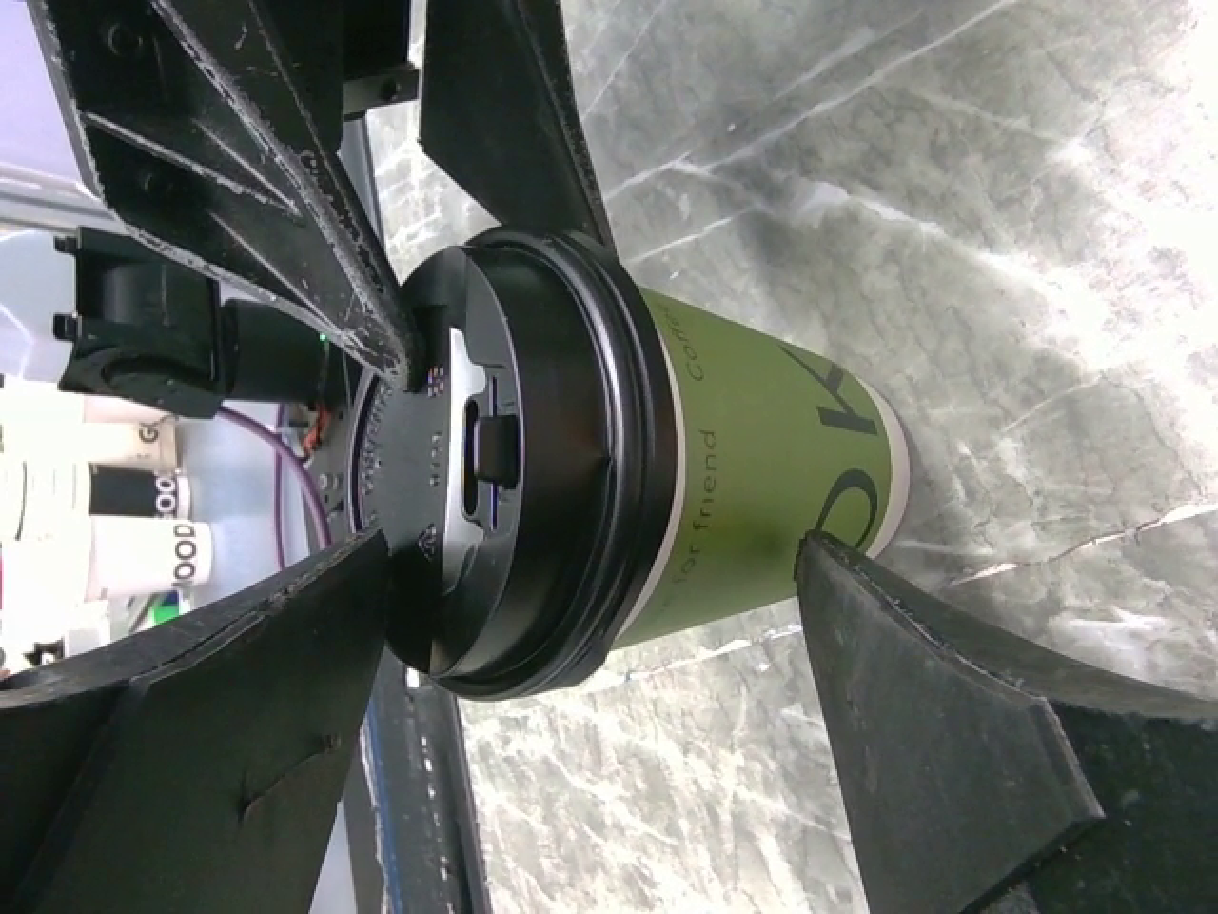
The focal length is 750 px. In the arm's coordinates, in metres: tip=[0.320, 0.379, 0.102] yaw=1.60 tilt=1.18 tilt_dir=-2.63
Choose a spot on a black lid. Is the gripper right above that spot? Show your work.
Black lid: pixel (526, 528)
Where the gripper would land: (596, 545)
Error right in the image ≈ 0.024 m (as if seen from straight overhead; perspective puts the point's pixel left of the landing spot)
Error up in the image ≈ 0.004 m
Image right, in the arm's axes = (cos(yaw), sin(yaw)) = (cos(1.60), sin(1.60)) = (-0.029, 1.000)
Image up, in the arm's axes = (-sin(yaw), cos(yaw)) = (-1.000, -0.029)
Move = error right × image right + error up × image up = 0.024 × (-0.029, 1.000) + 0.004 × (-1.000, -0.029) = (-0.005, 0.024) m
New position = tip + move = (0.320, 0.379) + (-0.005, 0.024) = (0.315, 0.403) m
Length of the move = √((-0.005)² + 0.024²) = 0.025 m
Lined up (within 0.02 m)? 0.025 ≥ 0.02, so no
